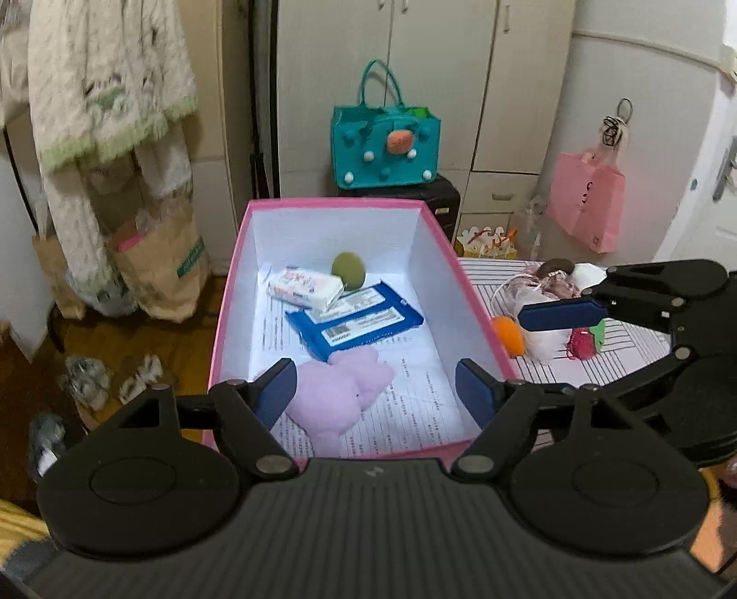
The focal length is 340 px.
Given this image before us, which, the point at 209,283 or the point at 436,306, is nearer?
the point at 436,306

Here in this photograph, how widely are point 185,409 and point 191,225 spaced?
1.106m

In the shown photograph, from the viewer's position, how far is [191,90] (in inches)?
30.36

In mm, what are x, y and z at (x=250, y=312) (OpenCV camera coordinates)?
(-131, 30, 355)

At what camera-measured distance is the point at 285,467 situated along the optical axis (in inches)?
2.24

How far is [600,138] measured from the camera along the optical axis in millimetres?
861

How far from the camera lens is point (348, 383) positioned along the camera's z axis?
0.284 m

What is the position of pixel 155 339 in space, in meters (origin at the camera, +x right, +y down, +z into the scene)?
(-0.807, 0.207, 1.088)

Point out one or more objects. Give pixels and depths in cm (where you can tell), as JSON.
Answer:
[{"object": "olive-green egg-shaped sponge", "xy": [348, 270], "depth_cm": 40.1}, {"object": "small white tissue pack", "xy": [303, 288], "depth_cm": 37.7}, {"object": "orange soft ball", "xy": [508, 333]}, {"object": "blue flat wipes packet", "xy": [355, 320], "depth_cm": 36.3}, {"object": "striped desk", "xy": [613, 350], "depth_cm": 38.0}]

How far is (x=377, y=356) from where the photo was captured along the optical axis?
318 mm

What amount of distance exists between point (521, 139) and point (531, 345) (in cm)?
107.6

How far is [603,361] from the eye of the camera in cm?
36.7

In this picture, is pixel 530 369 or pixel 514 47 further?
pixel 514 47

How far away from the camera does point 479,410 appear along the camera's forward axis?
119 mm

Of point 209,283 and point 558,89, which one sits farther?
point 209,283

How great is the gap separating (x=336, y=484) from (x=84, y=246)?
0.868 meters

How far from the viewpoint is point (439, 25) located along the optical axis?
81.3 cm

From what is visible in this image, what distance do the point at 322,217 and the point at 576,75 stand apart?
4.046ft
